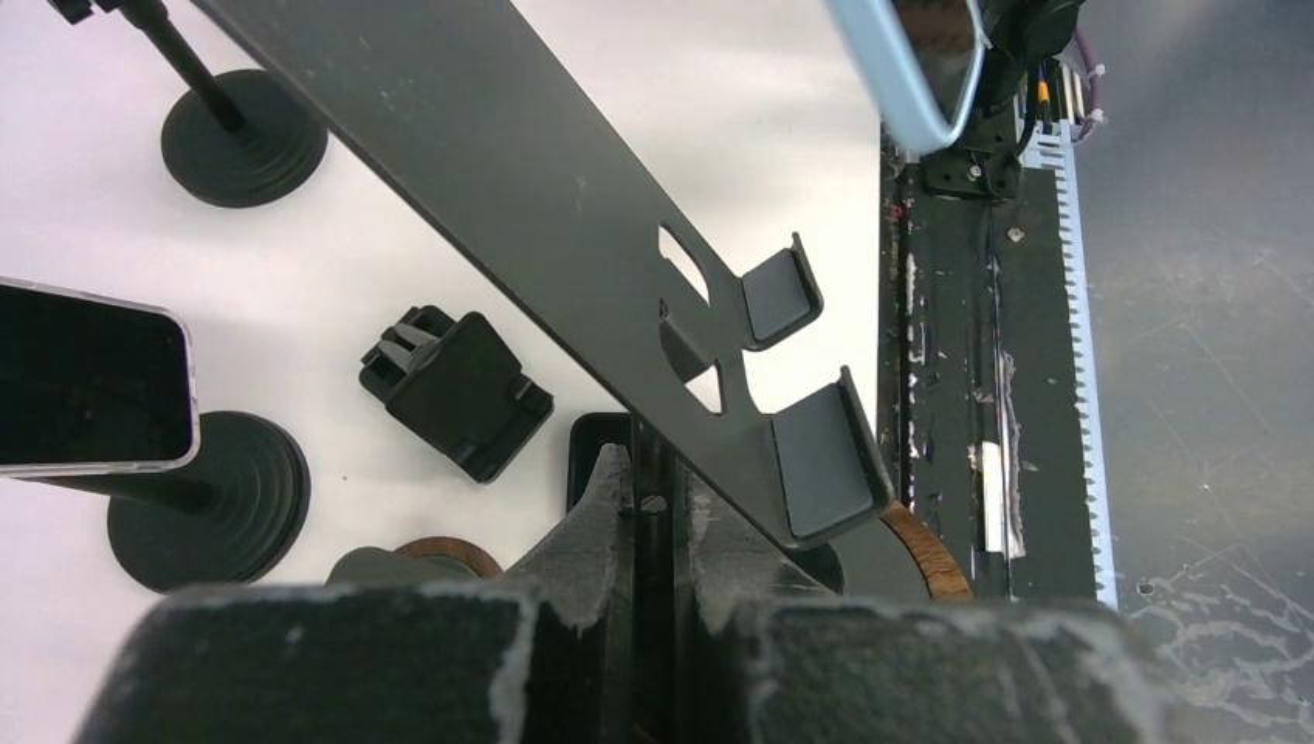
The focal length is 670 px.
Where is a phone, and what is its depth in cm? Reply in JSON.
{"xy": [98, 399], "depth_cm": 27.2}
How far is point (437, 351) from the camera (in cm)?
33.9
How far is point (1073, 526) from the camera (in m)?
0.416
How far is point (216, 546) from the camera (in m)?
0.386
